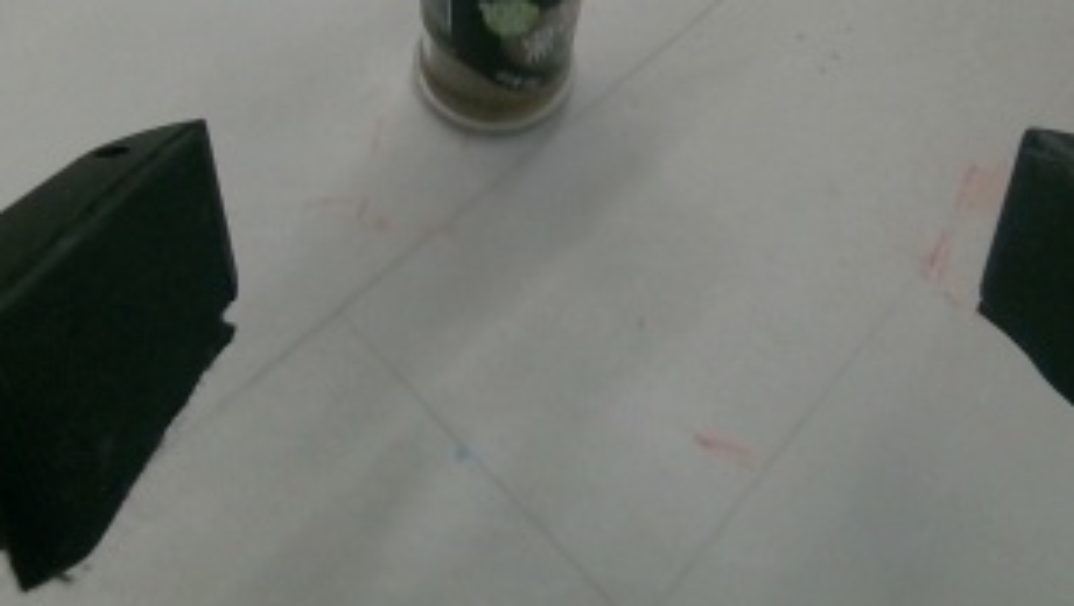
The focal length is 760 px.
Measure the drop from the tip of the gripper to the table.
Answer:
About 0.073 m
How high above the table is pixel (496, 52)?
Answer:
About 0.033 m
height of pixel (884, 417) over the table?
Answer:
About 0.000 m
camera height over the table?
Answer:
About 0.166 m
